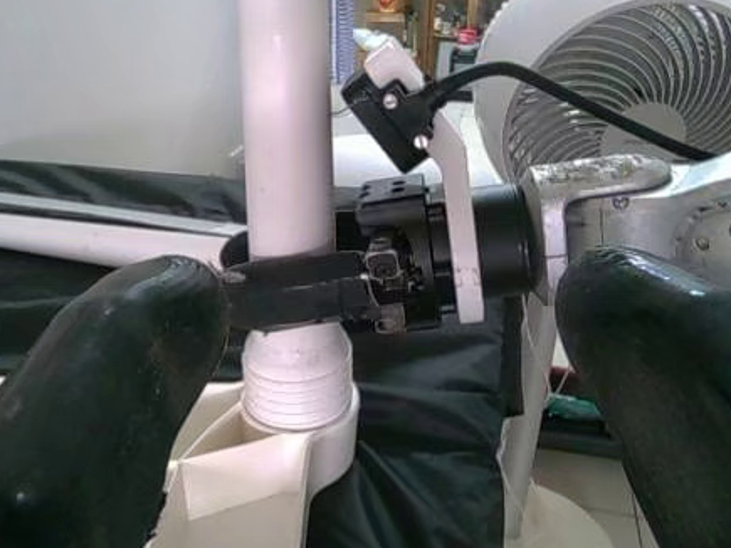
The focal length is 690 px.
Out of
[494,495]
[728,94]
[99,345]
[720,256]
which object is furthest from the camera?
[728,94]

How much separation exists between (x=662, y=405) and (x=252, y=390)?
0.240 meters

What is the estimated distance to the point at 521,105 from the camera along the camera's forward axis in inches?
18.24

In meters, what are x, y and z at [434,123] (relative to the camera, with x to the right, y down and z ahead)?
(0.026, -0.056, 0.247)

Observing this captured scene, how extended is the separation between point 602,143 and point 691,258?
0.855 ft

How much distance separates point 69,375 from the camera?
65 mm

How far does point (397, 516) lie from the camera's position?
0.969 ft

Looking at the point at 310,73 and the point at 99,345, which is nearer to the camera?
the point at 99,345

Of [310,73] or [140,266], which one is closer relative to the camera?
[140,266]

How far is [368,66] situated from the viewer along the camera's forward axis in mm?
246

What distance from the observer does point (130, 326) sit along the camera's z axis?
7.4cm

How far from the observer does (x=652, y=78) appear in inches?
17.86

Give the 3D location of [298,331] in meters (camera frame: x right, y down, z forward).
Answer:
(-0.027, 0.025, 0.282)

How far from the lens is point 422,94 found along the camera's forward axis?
24.4cm

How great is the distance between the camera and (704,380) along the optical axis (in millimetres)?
69

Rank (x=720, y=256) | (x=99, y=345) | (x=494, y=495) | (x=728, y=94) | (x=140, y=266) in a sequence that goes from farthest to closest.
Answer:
1. (x=728, y=94)
2. (x=494, y=495)
3. (x=720, y=256)
4. (x=140, y=266)
5. (x=99, y=345)

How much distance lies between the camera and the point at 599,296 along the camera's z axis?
0.091 metres

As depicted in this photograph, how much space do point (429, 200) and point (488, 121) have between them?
10.13 inches

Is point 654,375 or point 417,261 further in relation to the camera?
point 417,261

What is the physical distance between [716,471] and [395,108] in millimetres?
196

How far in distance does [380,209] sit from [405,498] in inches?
5.27

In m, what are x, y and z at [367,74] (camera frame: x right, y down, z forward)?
(0.001, -0.074, 0.246)

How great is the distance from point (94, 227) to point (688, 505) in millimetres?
461
